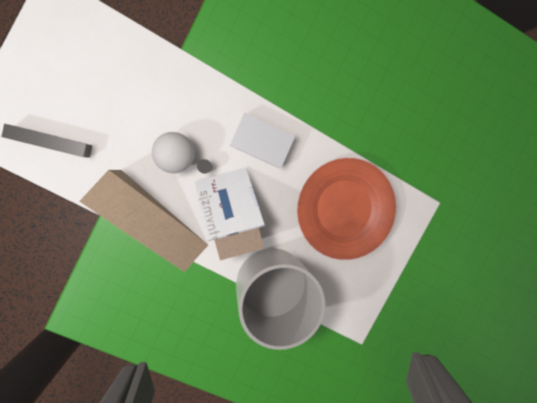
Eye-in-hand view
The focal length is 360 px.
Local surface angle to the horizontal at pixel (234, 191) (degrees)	39°
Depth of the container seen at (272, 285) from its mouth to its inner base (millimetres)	85 mm
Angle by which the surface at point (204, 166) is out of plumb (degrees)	90°
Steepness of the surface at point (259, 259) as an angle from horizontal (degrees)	89°
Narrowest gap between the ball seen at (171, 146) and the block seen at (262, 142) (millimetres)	46 mm
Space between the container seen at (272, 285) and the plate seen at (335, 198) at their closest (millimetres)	26 mm
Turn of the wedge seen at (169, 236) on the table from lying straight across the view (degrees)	43°
